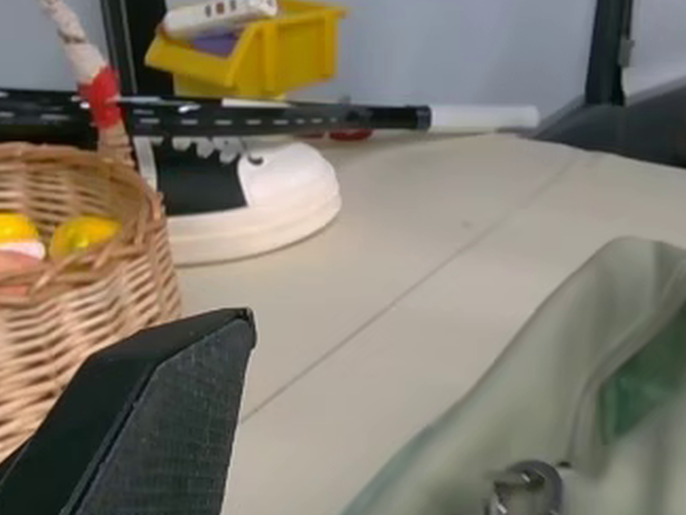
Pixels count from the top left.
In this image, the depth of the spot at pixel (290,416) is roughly 445 mm.
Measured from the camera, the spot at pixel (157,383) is 78 mm away.
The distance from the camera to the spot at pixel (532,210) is 695 mm.
